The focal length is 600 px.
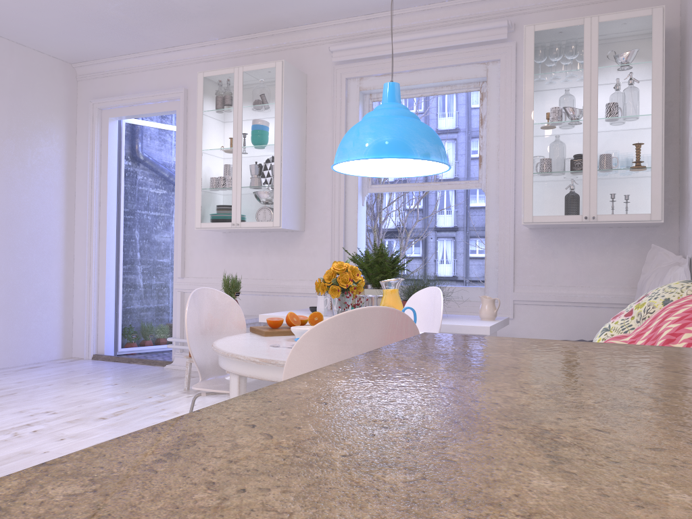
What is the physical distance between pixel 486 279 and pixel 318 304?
4.31ft

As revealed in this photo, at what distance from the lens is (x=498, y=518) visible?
0.24 m

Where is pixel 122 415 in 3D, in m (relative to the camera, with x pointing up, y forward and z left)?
(-0.97, 3.72, 1.39)

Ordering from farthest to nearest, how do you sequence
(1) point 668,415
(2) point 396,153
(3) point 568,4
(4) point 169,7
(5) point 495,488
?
1. (4) point 169,7
2. (3) point 568,4
3. (2) point 396,153
4. (1) point 668,415
5. (5) point 495,488

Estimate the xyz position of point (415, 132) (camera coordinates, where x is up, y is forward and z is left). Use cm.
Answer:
(56, 263, -30)

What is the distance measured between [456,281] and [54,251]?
4748 millimetres

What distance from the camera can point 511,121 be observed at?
4.33 m

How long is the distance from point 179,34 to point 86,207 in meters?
2.00

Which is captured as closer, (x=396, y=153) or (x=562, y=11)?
(x=396, y=153)

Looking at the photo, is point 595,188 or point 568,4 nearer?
point 595,188

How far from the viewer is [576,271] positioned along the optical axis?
4.14 meters

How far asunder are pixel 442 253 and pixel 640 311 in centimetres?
574

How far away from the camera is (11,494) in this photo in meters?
0.26

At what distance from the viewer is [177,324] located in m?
5.47

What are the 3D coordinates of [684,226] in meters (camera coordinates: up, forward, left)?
(0.20, 3.64, -2.06)

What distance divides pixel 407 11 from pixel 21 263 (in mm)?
4044

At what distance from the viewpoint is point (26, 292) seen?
5.53m

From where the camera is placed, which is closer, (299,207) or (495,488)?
(495,488)

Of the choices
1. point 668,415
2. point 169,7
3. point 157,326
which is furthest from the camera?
point 157,326

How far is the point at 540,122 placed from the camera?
12.7 ft

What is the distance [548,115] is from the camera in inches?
152

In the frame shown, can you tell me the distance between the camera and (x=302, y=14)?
473 cm

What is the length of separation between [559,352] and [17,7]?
5.28m
